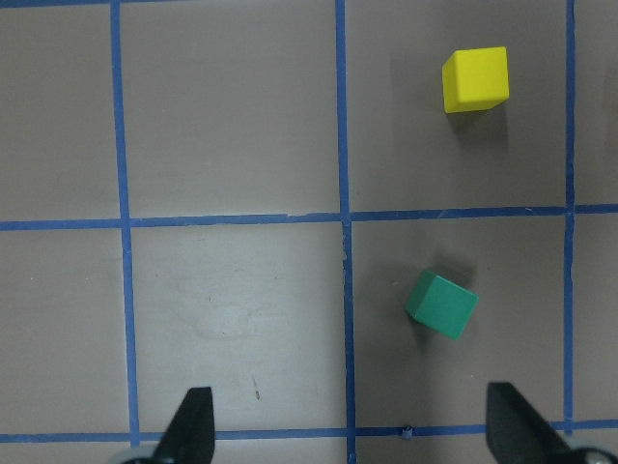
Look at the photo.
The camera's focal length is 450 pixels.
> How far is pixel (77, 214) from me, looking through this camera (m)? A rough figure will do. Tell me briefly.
0.48 m or so.
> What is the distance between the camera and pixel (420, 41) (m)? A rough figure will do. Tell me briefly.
Depth: 0.47 m.
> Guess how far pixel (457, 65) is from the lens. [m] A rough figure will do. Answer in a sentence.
Pixel (457, 65) sits about 0.43 m away.
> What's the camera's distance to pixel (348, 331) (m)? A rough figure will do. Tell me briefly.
Roughly 0.49 m.
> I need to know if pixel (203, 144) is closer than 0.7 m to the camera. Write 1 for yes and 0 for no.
1
